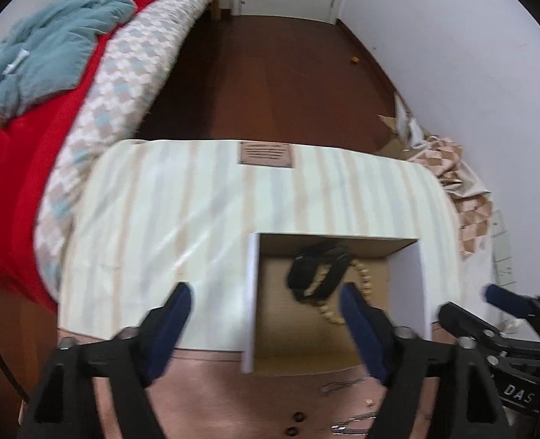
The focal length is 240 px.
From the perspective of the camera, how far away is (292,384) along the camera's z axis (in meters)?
0.212

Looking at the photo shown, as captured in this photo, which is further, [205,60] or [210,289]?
[205,60]

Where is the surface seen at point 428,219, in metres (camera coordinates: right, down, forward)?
(0.244, -0.001, 0.305)

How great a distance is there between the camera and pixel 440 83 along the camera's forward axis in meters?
0.727

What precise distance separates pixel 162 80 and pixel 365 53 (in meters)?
1.519

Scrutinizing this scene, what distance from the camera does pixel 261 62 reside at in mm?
1144

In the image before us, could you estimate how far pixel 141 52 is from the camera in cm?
39.9

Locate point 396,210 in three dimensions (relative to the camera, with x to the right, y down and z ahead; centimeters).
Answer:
(18.3, -1.3, 30.7)

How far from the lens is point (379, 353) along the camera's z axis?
7.1 centimetres

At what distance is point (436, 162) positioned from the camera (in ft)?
1.857

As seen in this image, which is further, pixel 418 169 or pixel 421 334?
pixel 418 169

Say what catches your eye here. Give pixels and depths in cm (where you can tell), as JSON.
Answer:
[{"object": "beige bead bracelet", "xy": [362, 287]}, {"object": "open cardboard box", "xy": [250, 299], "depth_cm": 17.9}, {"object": "black smartwatch", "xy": [316, 272]}]

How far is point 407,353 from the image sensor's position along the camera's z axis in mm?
62

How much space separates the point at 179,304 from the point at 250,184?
0.723 feet

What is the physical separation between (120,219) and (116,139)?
17.0 cm

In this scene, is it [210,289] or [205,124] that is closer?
[210,289]

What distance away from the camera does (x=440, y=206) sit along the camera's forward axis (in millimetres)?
313

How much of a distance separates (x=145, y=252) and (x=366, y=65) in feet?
5.636
